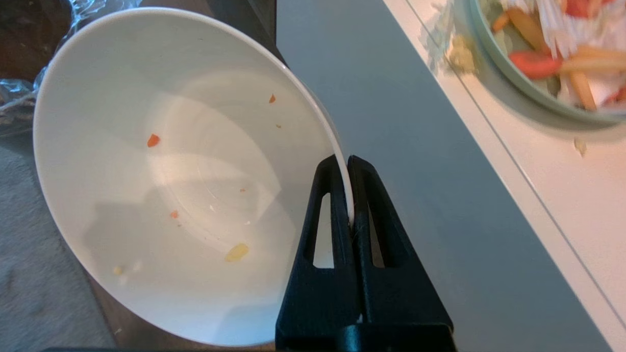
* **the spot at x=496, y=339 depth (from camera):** 35 cm.
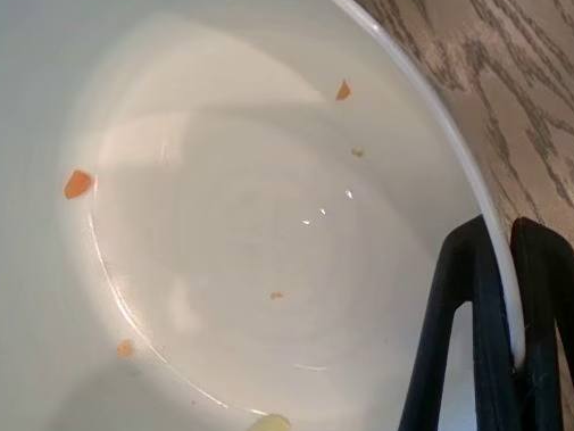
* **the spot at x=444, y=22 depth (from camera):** 61 cm.
